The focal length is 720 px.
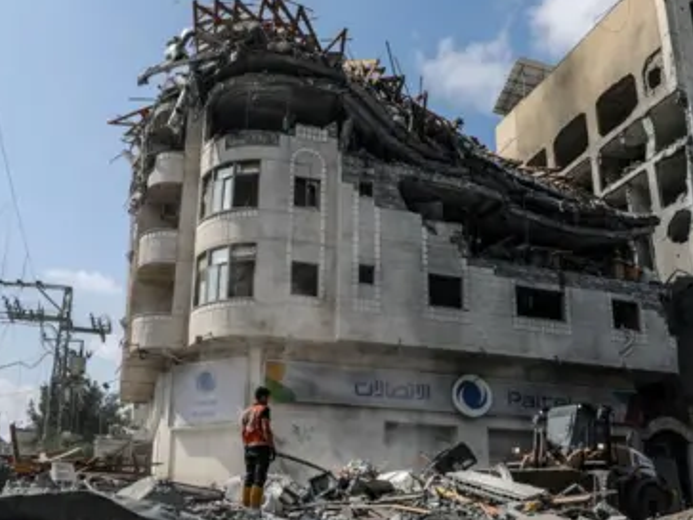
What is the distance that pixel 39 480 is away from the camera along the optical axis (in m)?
13.7

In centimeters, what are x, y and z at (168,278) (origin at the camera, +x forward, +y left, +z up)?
(2650, 657, -69)

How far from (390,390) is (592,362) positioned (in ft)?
26.0

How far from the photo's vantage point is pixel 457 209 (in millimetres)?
27915

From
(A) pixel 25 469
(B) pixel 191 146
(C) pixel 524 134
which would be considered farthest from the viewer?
(C) pixel 524 134

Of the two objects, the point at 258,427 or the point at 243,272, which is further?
the point at 243,272

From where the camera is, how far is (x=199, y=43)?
1016 inches

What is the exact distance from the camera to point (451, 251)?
25404 mm

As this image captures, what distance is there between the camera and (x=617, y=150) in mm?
33868

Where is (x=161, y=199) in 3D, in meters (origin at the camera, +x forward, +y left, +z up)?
(27.14, 6.98, 2.25)

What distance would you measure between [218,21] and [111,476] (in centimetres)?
1585

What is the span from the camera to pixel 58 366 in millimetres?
34024

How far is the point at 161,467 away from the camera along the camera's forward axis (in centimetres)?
2313

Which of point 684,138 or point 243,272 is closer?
point 243,272

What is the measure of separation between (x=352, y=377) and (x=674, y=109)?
1898 centimetres

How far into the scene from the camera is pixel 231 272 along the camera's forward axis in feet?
75.5

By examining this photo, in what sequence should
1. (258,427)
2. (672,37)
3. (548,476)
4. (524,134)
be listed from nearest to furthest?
(258,427) → (548,476) → (672,37) → (524,134)

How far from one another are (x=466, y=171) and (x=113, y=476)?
1621cm

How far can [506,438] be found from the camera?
24632mm

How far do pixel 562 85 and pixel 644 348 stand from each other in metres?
16.7

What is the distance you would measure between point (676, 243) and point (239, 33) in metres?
19.7

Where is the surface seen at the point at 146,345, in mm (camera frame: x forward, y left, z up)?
(23443, 6594, -2804)

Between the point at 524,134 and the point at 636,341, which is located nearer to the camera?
the point at 636,341
